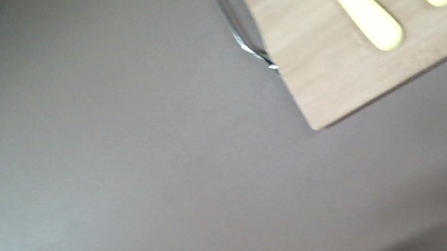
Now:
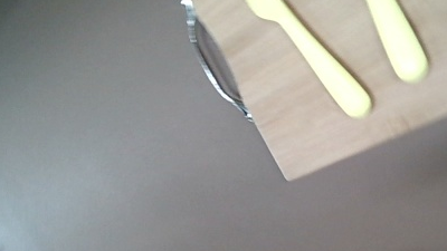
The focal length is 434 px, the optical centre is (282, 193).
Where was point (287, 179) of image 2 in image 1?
[315, 128]
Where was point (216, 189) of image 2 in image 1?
[234, 155]
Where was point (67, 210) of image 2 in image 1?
[63, 203]
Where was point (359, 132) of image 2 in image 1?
[389, 67]
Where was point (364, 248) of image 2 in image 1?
[396, 199]
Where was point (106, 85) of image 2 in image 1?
[117, 55]
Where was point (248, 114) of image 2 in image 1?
[272, 64]
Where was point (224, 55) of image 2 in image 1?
[247, 4]
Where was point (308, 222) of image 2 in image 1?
[335, 179]
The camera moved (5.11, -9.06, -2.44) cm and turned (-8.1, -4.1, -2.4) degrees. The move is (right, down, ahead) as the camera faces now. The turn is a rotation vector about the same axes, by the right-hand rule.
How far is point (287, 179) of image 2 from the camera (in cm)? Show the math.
Match in image 1: (315, 128)
Lens distortion: small
With the camera's turn undone = (315, 128) rotated by (8.1, 4.1, 2.4) degrees = (352, 65)
Disparity in y = 65 - 179 = -114 px
Pixels from centre = 65 - 193 = -128 px
Depth = (focal length * move down - pixels from centre * move ahead) / disparity = (434 * (-9.06) - (-128) * (-2.44)) / (-114) = (-3932.04 - 312.32) / (-114) = -4244.36 / (-114) = 37.2 cm
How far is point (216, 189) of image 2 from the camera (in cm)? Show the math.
Match in image 1: (234, 155)
Lens distortion: small
With the camera's turn undone = (234, 155) rotated by (8.1, 4.1, 2.4) degrees = (268, 91)
Disparity in y = 91 - 189 = -98 px
Pixels from centre = 91 - 193 = -102 px
Depth = (focal length * move down - pixels from centre * move ahead) / disparity = (434 * (-9.06) - (-102) * (-2.44)) / (-98) = (-3932.04 - 248.88) / (-98) = -4180.92 / (-98) = 42.7 cm
